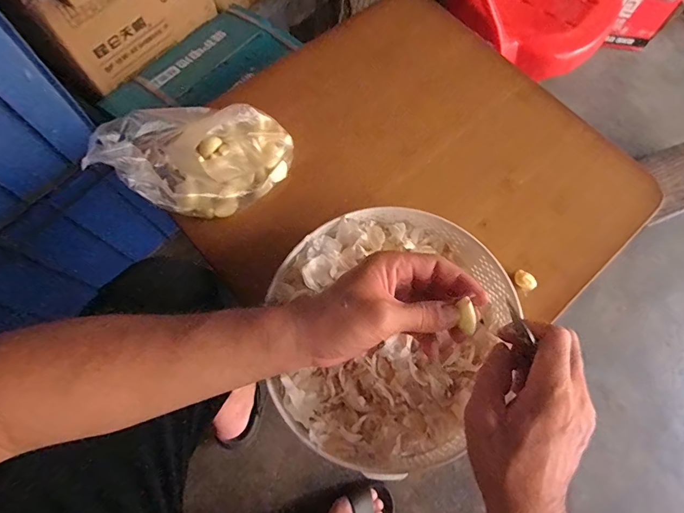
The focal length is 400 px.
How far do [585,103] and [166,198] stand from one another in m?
1.200

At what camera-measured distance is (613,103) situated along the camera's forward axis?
108.9 centimetres

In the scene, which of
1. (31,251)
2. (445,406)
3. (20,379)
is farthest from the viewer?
(31,251)

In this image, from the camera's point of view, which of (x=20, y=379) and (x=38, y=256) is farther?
(x=38, y=256)

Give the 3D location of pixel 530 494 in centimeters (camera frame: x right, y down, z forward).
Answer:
(11.8, 14.8, 24.0)

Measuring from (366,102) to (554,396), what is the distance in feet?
1.375

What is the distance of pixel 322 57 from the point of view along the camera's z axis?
541mm

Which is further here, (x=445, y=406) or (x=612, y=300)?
(x=612, y=300)

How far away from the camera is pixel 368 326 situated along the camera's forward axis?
279mm

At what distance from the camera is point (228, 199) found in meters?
0.460

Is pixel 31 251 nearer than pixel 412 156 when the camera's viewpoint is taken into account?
No

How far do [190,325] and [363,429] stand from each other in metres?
0.180

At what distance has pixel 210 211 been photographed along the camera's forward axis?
0.454 metres

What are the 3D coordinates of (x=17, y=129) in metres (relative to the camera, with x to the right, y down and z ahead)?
(-0.443, -0.175, 0.591)

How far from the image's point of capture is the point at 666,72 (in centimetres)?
102.6

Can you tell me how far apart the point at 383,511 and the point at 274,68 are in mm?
772

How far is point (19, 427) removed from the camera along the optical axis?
0.997 feet

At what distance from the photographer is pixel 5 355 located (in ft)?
0.968

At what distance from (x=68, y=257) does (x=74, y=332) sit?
49.7cm

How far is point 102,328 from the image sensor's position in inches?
12.06

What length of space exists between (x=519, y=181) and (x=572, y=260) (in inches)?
4.44

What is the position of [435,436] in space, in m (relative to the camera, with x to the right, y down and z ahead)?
(0.089, 0.169, 0.370)

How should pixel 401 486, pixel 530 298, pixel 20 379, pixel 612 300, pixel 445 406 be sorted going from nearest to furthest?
pixel 20 379 < pixel 445 406 < pixel 530 298 < pixel 401 486 < pixel 612 300
